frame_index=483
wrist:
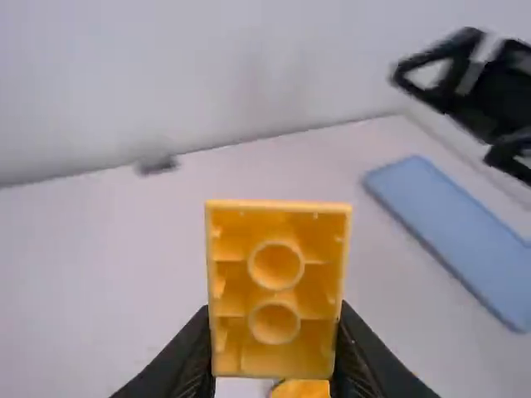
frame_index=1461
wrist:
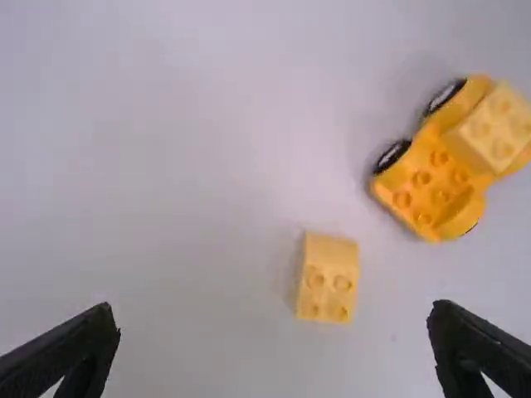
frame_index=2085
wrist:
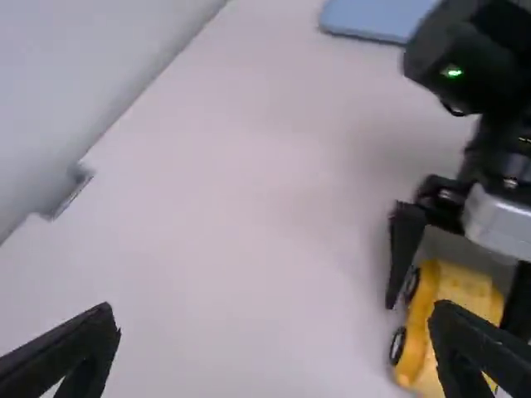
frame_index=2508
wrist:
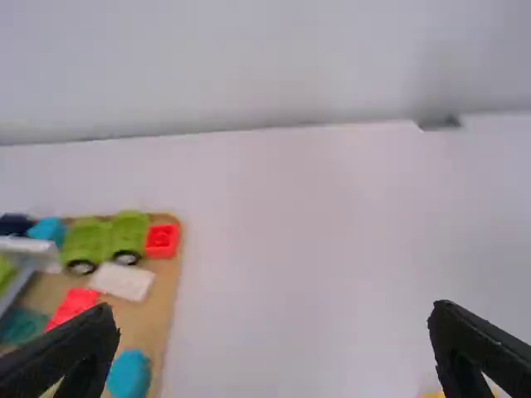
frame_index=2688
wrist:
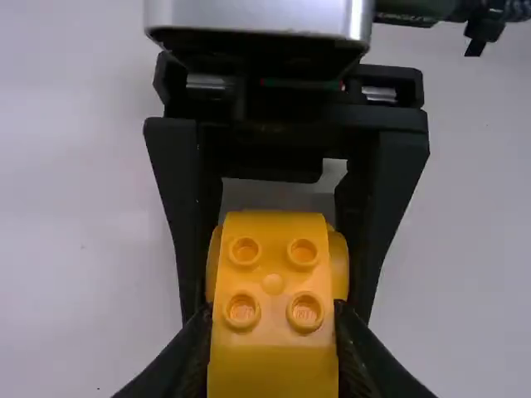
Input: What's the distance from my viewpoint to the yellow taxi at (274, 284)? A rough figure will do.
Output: around 9 cm
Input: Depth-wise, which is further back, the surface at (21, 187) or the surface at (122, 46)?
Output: the surface at (122, 46)
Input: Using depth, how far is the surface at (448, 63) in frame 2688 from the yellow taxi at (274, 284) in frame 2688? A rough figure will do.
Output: around 27 cm
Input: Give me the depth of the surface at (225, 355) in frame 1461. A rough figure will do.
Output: around 20 cm
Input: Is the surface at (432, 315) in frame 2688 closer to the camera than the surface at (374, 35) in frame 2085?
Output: yes
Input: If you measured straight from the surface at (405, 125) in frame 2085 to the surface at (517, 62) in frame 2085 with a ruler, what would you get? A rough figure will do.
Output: around 18 cm
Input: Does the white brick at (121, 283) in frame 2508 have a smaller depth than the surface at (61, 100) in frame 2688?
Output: no
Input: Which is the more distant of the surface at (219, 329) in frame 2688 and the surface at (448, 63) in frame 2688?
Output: the surface at (448, 63) in frame 2688
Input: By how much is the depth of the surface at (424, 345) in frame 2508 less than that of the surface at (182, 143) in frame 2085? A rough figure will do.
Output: 7 cm
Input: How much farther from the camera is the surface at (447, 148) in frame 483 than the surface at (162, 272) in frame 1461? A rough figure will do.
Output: 72 cm
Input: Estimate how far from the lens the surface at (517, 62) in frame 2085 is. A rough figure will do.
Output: around 18 cm
